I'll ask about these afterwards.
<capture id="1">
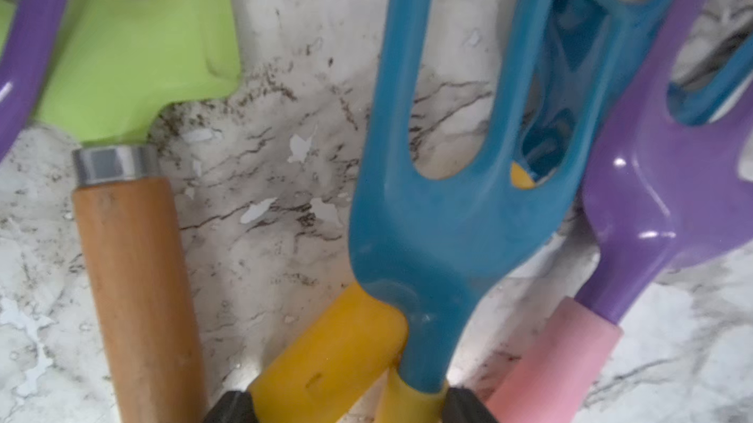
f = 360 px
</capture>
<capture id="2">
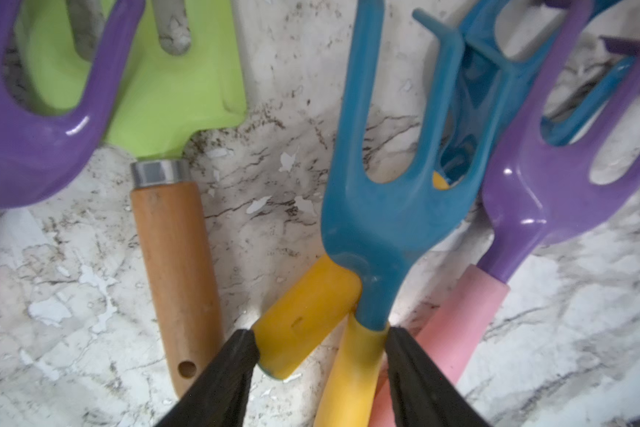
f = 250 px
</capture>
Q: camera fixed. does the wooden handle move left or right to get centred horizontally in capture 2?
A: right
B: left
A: A
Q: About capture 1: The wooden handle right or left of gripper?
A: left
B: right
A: A
